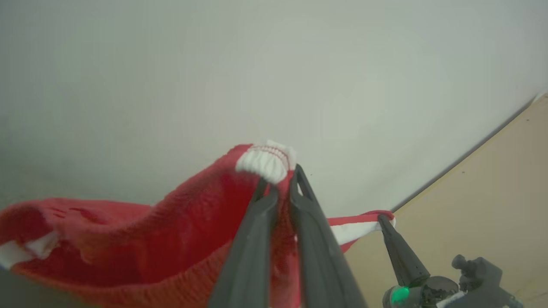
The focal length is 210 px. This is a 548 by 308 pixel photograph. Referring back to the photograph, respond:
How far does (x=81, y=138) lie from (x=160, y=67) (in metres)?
0.158

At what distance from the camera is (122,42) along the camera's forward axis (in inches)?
10.45

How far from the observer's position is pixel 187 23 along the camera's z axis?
0.943 feet

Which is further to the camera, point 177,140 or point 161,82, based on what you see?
point 177,140

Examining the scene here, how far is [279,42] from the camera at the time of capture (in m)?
0.360

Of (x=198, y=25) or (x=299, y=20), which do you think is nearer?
(x=198, y=25)

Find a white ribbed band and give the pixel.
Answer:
(263,163)

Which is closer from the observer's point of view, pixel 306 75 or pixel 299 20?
pixel 299 20

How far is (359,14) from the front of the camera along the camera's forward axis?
1.299 feet

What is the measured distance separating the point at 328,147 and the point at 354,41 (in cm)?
26.0

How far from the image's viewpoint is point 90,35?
247mm

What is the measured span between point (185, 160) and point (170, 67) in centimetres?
16.9

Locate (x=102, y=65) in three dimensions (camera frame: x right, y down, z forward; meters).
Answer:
(-0.223, -0.115, 0.267)

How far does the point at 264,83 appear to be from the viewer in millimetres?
391

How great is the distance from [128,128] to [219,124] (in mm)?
145

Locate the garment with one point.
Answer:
(170, 232)

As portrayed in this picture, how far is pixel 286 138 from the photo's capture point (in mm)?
490

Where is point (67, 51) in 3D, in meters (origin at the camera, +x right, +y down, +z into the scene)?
(-0.249, -0.124, 0.244)

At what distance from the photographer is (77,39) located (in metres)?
0.243
